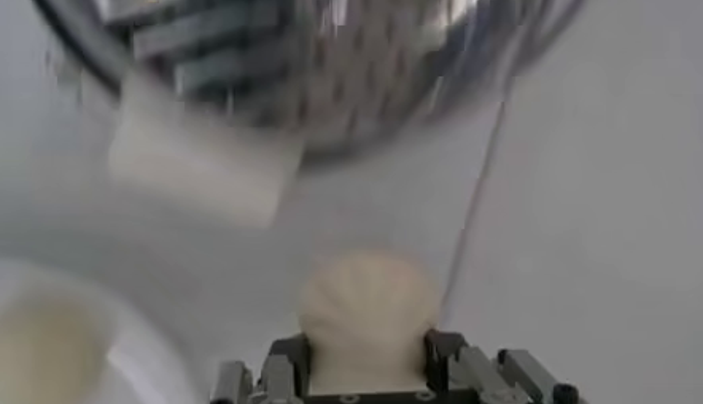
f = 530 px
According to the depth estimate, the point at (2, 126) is 38.5 cm from the camera.
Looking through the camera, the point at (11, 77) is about 38.9 cm away.
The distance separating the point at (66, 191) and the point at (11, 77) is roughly 9.2 cm.
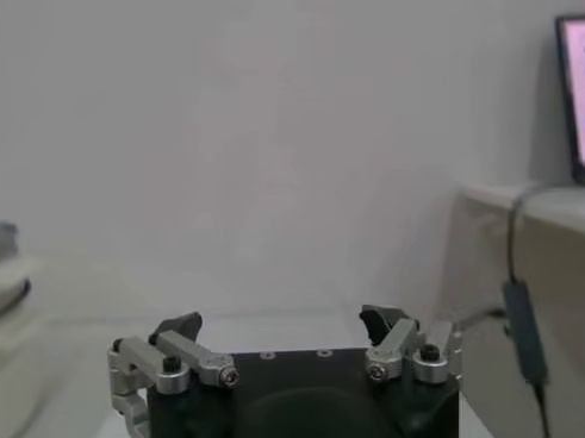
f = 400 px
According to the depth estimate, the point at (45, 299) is 65.0 cm from the camera.
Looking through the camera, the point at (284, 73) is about 59.4 cm away.
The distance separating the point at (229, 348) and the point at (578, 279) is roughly 51.1 cm.
